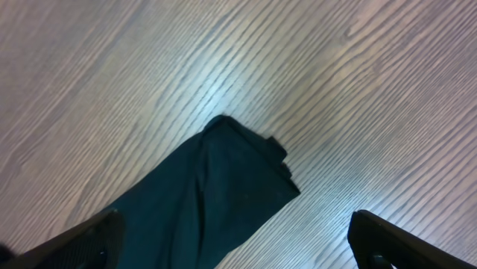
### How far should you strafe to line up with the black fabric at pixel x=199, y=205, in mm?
Left 47 millimetres.

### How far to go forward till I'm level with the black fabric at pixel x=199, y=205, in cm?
16.3 centimetres.

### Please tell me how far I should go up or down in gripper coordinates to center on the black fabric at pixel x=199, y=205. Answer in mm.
Down 134 millimetres.

